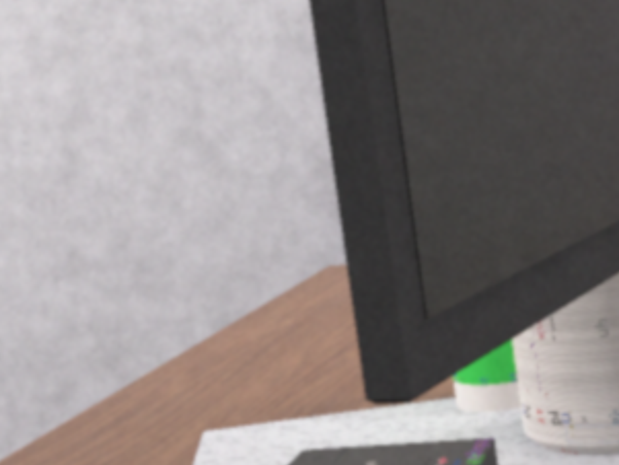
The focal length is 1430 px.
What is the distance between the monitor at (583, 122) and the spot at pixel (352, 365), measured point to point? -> ~68.8 centimeters.
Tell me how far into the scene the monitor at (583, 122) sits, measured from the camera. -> ~30.7 centimeters.
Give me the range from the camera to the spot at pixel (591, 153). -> ~31.0 centimeters.
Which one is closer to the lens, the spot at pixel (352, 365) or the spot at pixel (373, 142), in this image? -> The spot at pixel (373, 142).
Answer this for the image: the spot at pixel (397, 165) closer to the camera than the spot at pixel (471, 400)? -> Yep.
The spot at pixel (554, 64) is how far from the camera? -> ~29.4 centimeters.
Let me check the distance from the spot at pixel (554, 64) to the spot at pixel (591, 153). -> ~2.6 centimeters.
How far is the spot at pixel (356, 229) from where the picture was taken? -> ~22.6 centimeters.
